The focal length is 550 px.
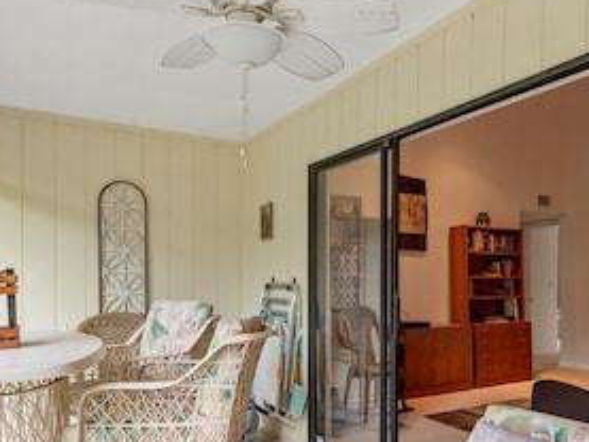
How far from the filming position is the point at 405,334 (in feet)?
18.0

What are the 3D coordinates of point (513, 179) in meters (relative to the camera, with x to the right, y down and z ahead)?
(2.79, -0.51, 6.70)

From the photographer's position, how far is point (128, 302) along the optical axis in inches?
204

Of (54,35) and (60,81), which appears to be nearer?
(54,35)

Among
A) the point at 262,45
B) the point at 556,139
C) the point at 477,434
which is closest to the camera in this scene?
the point at 477,434

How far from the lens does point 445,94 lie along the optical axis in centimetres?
278

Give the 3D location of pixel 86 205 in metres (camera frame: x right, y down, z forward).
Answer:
(-1.71, -0.09, 5.15)

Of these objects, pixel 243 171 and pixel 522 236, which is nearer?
pixel 243 171

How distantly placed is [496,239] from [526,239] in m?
0.87

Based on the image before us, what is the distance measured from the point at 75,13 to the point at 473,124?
4.33 meters

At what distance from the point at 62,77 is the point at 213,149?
1.71m

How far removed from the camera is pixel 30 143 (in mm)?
5021

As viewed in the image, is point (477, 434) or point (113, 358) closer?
point (477, 434)

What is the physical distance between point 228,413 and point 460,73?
189 centimetres

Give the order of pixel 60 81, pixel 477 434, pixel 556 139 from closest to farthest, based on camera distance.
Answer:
1. pixel 477 434
2. pixel 60 81
3. pixel 556 139

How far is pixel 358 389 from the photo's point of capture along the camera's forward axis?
3552 millimetres

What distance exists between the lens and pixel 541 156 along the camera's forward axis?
6.89m

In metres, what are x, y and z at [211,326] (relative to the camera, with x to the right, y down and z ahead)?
(-0.43, 0.60, 3.15)

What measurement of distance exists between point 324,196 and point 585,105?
3.35 m

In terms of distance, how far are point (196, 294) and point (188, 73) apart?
2285mm

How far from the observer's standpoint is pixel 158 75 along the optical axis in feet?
13.0

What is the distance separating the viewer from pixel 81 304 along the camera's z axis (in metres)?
5.04

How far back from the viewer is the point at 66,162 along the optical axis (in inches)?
201
